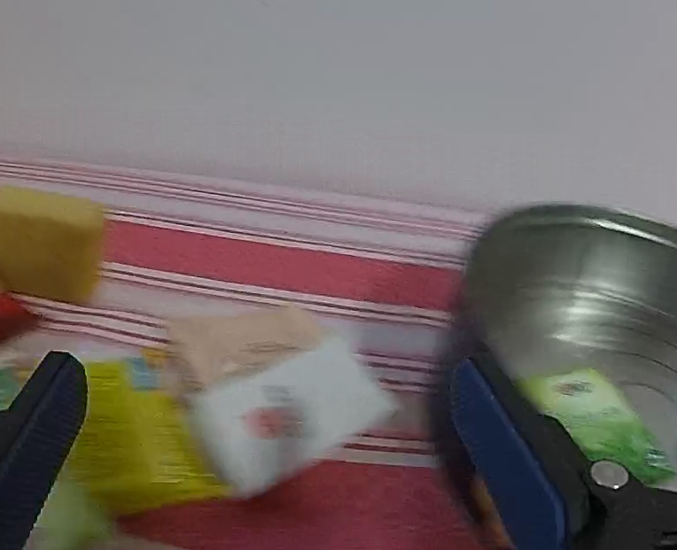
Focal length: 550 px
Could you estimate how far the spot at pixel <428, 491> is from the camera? I'd say 0.217 metres.
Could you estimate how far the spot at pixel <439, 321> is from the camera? I'd say 0.335 metres.
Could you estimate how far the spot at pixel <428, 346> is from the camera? I'd say 0.311 metres.
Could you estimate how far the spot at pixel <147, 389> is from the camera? I'd say 0.211 metres.
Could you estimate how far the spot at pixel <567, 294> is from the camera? I'd say 0.345 metres.
